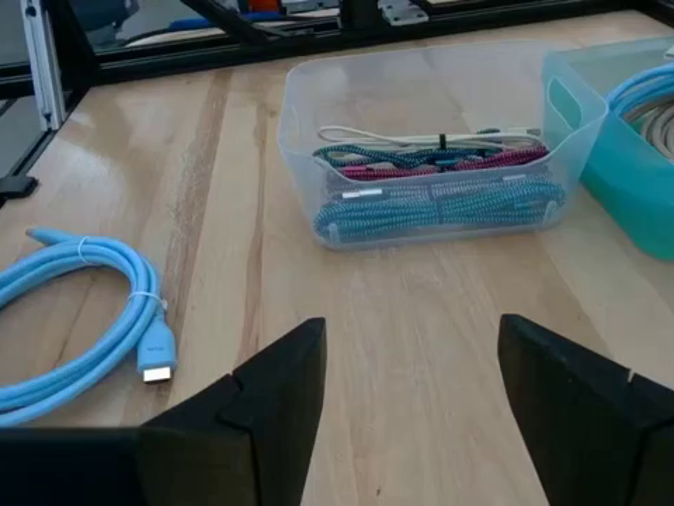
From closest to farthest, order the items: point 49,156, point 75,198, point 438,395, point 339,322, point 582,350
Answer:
point 582,350
point 438,395
point 339,322
point 75,198
point 49,156

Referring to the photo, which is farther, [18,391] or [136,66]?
[136,66]

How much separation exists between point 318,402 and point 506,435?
0.155m

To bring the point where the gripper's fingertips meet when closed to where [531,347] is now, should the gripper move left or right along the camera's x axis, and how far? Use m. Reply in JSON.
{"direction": "right", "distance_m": 0.020}

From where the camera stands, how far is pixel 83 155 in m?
0.470

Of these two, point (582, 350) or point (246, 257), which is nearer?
point (582, 350)

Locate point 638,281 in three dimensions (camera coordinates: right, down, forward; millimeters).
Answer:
(183, 18, 263)

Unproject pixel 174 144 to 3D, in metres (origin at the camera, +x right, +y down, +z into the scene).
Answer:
(-0.161, -0.108, 0.464)

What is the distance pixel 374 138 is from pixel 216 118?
0.689ft

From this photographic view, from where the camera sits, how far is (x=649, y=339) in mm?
234

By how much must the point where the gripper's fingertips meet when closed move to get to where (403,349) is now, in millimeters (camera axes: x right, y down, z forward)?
(20, 35, 145)

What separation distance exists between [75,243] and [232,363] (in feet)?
0.506

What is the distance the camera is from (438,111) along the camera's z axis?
44.5 cm

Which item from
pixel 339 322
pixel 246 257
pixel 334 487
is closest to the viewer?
pixel 334 487

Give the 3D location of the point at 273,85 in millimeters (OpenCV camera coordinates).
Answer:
(-74, -197, 541)

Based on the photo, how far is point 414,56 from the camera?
554 mm

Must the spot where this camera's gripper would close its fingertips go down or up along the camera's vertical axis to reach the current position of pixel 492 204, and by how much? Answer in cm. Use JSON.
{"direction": "up", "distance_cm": 5.2}

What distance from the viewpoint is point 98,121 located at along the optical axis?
52.6 centimetres

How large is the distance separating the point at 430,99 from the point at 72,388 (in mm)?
397

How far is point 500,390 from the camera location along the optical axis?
0.744 ft

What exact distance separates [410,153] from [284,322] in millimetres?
167

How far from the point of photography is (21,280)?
32.0 centimetres

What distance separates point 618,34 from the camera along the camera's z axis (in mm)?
532

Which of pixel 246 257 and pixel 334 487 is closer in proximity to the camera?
pixel 334 487

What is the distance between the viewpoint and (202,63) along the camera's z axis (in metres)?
0.597

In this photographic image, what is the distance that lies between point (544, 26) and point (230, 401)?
2.194ft

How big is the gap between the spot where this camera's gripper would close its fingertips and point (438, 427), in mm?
132
